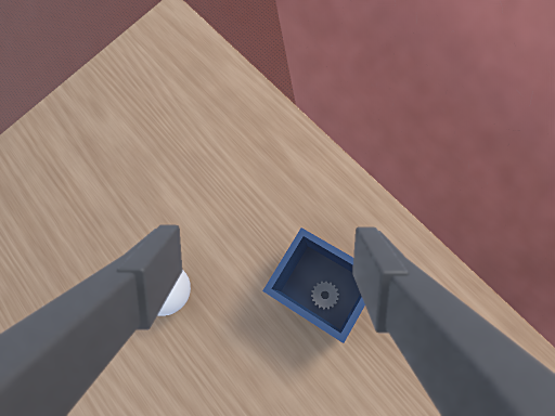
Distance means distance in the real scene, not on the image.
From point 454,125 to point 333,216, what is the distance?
0.311m

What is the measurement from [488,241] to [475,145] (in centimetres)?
32.2

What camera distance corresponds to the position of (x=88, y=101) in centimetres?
61.9

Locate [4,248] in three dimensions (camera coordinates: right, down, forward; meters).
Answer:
(-0.412, 0.061, 0.573)

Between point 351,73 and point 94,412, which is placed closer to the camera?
point 94,412

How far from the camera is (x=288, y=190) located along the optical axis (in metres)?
0.530

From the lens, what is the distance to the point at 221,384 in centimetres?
47.9

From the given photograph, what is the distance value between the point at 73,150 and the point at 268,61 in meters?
1.050

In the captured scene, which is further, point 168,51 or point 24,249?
point 168,51

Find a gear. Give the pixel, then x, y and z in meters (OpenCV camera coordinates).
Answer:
(319,293), at (0.052, 0.107, 0.477)

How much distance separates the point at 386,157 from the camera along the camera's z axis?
3.271 feet

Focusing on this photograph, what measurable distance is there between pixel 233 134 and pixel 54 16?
1.660 m

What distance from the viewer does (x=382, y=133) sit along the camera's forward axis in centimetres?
91.3

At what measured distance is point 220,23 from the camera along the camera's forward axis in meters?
1.565

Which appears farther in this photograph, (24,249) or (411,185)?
(411,185)

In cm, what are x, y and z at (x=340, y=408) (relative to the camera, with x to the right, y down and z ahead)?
(7.6, 24.0, 45.2)

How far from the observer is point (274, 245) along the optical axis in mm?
514

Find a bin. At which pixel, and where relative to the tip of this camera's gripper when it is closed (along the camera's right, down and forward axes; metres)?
(313, 274), offset (0.051, 0.071, 0.353)

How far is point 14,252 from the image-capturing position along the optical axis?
0.569 meters
